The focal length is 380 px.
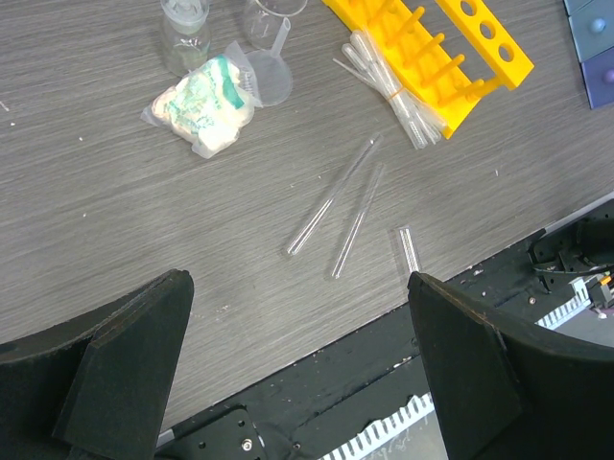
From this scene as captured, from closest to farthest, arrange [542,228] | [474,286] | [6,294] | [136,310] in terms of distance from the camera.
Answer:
[136,310] → [6,294] → [474,286] → [542,228]

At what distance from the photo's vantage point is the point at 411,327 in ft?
1.439

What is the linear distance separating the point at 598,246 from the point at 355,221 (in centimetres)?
33.1

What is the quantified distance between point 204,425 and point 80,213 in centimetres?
23.3

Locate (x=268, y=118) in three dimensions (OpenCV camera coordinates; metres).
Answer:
(-0.043, -0.124, 0.410)

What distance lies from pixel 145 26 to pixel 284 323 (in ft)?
1.105

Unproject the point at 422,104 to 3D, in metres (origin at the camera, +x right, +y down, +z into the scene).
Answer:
(0.134, -0.149, 0.440)

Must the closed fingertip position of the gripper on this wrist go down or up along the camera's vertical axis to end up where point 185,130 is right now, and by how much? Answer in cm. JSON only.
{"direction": "up", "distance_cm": 11.5}

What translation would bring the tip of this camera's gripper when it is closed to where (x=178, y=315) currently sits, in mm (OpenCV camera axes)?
(-42, 12, -16)

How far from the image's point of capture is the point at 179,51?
0.347 metres

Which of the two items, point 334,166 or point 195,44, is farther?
point 334,166

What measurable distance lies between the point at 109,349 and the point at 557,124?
638 millimetres

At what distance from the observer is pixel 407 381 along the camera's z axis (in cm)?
42.8

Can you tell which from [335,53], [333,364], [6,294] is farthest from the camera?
[335,53]

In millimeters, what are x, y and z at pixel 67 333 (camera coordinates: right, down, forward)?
(-53, 22, 81)

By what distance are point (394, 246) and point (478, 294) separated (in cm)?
13.2

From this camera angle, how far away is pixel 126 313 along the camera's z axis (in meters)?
0.095

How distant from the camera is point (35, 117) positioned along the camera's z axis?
0.342 m

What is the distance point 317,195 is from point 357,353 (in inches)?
7.11

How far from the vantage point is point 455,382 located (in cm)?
10.6

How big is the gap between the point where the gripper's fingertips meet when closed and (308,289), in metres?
0.260

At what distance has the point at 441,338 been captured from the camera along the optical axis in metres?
0.115

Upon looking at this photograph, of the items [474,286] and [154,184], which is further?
[474,286]

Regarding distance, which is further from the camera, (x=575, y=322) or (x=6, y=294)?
(x=575, y=322)

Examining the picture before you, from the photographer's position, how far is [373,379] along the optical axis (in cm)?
41.9

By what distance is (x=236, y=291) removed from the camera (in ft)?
1.257

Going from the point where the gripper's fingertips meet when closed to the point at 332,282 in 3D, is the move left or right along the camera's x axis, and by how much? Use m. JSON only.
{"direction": "right", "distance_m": 0.030}
